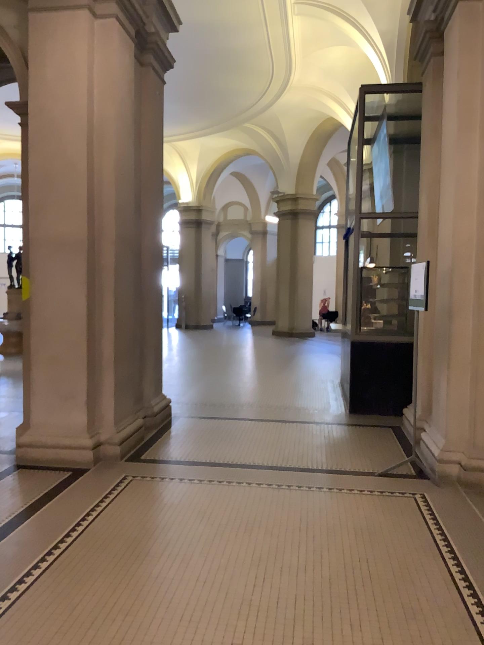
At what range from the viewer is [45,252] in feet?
15.5

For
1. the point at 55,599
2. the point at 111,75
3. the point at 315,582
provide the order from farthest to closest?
the point at 111,75, the point at 315,582, the point at 55,599

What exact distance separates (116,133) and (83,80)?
1.65 ft

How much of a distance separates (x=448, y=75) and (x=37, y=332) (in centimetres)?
413

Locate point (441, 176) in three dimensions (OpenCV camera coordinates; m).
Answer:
(1.69, -1.18, 4.59)

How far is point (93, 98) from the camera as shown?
477cm

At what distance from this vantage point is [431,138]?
15.8ft

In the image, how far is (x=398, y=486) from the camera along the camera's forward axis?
4.32 metres

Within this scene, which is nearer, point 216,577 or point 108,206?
point 216,577

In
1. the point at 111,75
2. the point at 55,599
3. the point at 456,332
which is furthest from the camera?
the point at 111,75

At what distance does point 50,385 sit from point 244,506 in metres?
2.09

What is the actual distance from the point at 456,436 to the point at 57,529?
10.3ft

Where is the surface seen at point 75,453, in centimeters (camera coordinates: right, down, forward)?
(-144, 120, 472)

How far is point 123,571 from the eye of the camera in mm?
2961

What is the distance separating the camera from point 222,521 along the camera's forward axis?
3.62 m

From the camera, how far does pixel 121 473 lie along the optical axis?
4.51 m

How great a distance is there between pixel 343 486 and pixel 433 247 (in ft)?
7.20

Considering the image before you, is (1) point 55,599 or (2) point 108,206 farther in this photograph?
(2) point 108,206

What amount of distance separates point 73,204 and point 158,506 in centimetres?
269

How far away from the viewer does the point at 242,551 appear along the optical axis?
321 cm

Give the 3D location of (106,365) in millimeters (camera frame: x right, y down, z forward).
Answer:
(-1231, 455, 4934)

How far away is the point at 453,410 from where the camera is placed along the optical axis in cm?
448

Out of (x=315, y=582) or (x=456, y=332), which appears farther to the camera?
(x=456, y=332)
